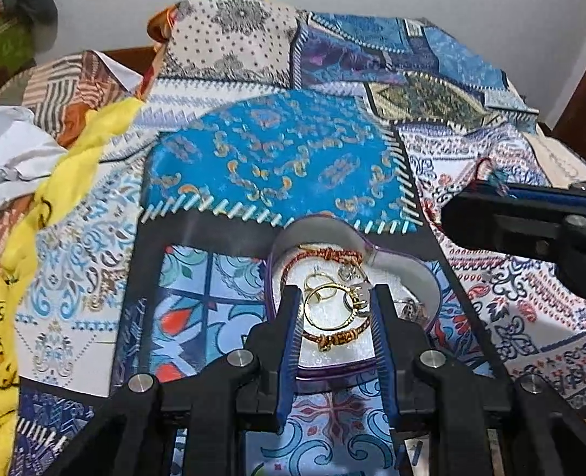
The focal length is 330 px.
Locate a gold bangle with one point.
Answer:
(332, 308)

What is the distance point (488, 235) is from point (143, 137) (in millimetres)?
396

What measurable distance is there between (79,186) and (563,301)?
445 millimetres

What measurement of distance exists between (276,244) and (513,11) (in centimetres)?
186.6

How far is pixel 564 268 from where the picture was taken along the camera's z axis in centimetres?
6.4

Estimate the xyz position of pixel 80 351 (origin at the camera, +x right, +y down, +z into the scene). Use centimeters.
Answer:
(-14.7, 7.9, 18.3)

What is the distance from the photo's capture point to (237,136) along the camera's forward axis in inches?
10.64

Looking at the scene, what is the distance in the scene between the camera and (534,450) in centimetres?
4.2

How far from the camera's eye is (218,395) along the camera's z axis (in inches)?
2.78

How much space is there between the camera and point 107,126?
396mm

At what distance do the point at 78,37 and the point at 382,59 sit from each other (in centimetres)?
138.9

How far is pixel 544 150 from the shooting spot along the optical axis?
1.138 feet

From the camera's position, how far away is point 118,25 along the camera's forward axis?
42.99 inches

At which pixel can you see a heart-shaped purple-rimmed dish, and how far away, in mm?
[394, 262], 192 mm

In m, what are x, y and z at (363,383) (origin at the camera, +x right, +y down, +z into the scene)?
(0.036, 0.080, 0.166)

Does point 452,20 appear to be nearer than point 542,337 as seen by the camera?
No

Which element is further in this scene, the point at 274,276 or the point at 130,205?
the point at 130,205

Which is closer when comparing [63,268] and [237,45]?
[63,268]

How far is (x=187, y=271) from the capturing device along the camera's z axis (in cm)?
19.2
